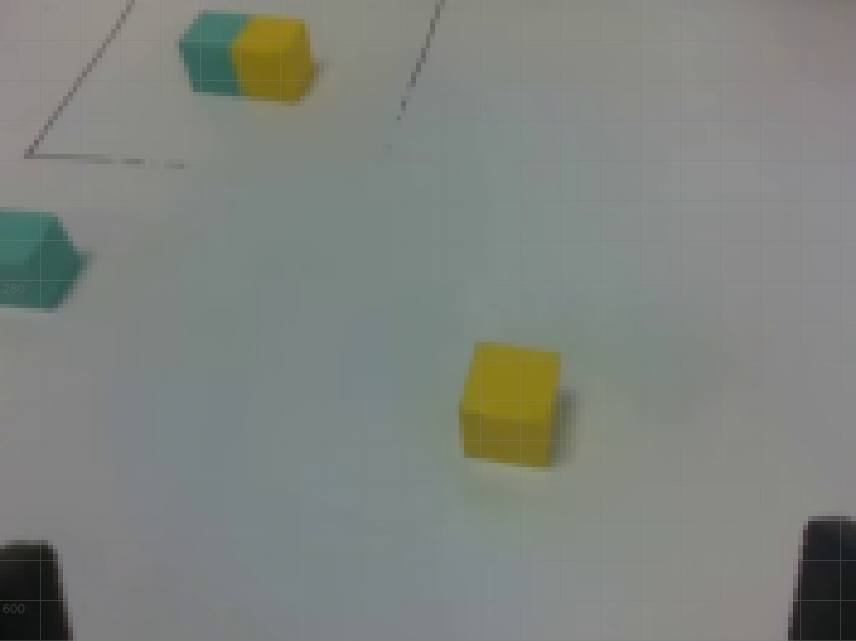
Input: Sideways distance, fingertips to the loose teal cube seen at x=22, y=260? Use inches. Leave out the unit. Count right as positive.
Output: -7.4
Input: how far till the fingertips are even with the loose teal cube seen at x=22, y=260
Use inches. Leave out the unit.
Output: 14.2
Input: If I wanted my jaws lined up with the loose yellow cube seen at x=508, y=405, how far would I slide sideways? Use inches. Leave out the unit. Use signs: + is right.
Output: 2.2
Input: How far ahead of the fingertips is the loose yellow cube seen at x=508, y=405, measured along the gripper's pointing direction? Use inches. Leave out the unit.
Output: 9.6
